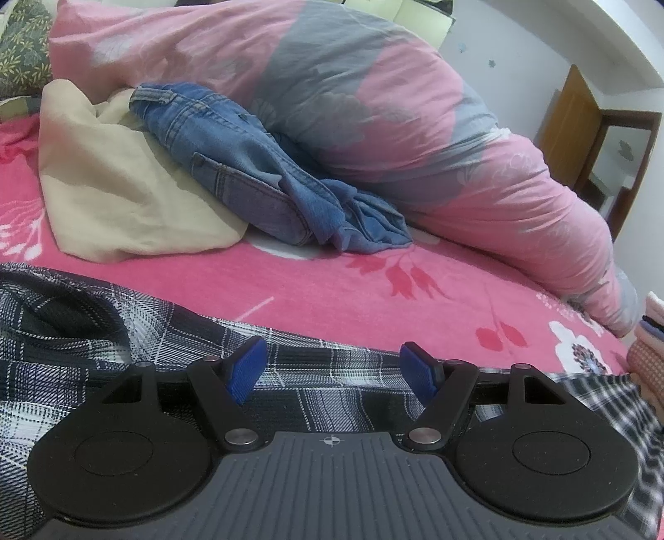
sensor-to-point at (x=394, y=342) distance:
9 inches
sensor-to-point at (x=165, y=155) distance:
9 inches
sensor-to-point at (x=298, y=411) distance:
5 inches
